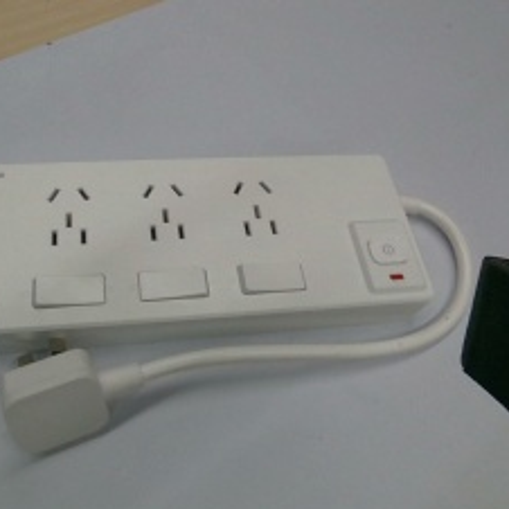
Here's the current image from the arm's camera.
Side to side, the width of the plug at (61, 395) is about 5.2 centimetres.
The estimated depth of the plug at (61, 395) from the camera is 17.8 centimetres.
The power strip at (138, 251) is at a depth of 21.8 centimetres.
